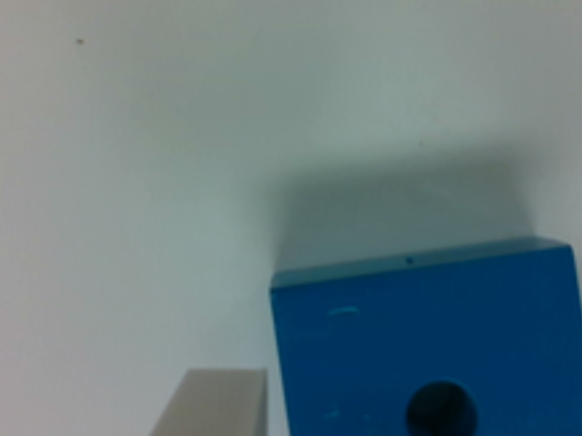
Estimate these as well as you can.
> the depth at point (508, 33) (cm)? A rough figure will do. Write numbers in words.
twenty-one centimetres
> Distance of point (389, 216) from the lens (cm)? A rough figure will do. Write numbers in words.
twenty-one centimetres
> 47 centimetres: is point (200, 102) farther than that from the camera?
no
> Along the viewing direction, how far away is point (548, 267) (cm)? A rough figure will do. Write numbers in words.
nineteen centimetres
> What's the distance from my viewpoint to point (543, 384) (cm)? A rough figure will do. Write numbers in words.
nineteen centimetres
